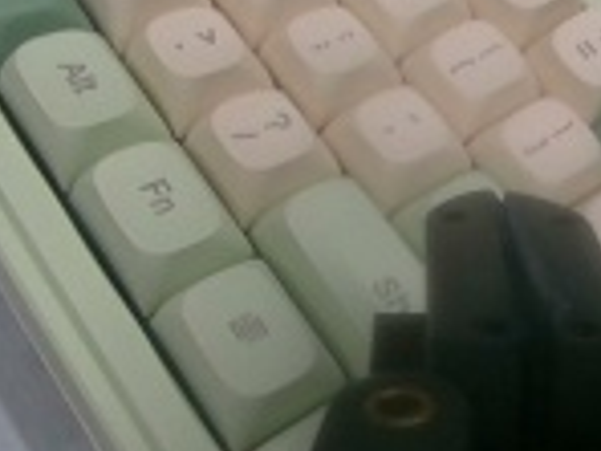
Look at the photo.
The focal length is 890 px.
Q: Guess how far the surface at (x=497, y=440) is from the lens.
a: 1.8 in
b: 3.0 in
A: b
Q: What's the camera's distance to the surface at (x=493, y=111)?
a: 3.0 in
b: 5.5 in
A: b
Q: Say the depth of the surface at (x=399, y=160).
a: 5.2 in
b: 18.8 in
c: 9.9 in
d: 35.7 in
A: a
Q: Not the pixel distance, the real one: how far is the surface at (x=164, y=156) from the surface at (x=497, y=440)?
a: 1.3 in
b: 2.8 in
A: b
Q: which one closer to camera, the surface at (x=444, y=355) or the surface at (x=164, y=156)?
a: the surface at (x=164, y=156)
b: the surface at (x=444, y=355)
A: b
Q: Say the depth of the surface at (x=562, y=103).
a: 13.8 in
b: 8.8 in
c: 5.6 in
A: c
